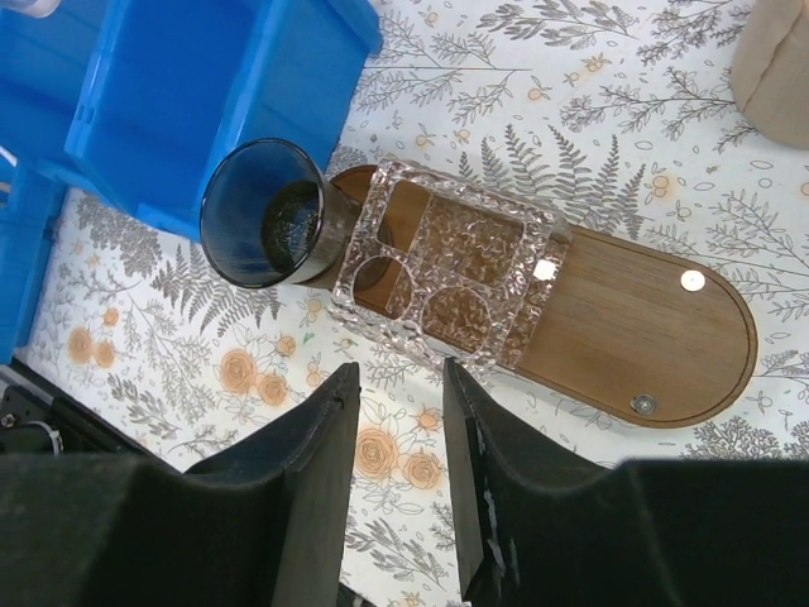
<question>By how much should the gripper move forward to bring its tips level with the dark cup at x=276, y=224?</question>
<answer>16.7 centimetres</answer>
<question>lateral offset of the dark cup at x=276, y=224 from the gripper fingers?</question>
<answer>left: 8.3 centimetres</answer>
